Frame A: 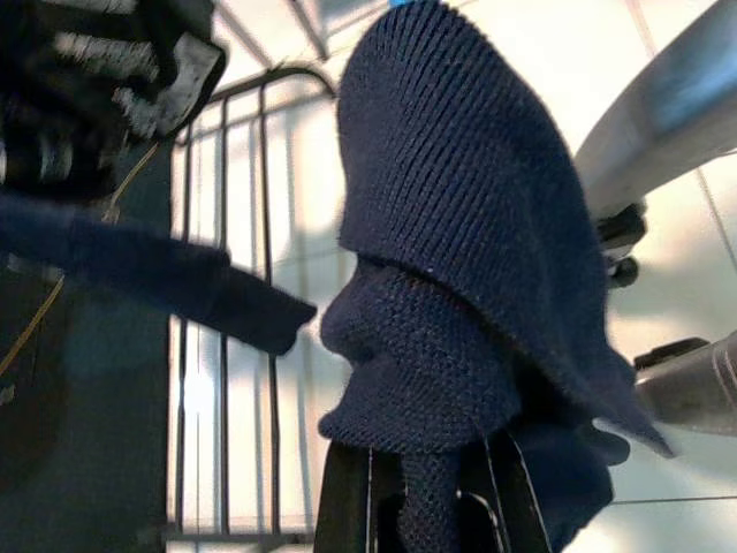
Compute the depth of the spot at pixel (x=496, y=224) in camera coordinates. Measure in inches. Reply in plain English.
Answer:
It's about 2.7 inches away.
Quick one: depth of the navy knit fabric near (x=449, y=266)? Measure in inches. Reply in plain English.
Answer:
Looks like 2.5 inches.
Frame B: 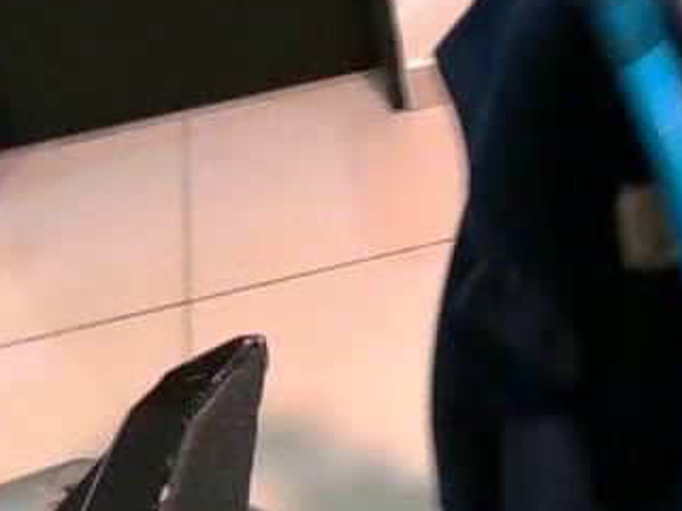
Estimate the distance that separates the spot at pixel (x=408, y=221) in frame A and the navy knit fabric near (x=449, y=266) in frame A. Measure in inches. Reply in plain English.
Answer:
It comes to 0.3 inches.
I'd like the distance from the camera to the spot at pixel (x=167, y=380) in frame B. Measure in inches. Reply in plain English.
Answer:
3.9 inches or so.
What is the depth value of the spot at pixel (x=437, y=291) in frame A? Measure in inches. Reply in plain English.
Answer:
About 2.6 inches.
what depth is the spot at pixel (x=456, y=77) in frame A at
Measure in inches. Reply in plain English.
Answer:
2.7 inches from the camera.
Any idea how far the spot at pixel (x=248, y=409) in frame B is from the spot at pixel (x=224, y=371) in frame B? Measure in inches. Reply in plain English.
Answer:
roughly 0.4 inches
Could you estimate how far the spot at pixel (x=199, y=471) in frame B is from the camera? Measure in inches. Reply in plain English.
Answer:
About 3.5 inches from the camera.
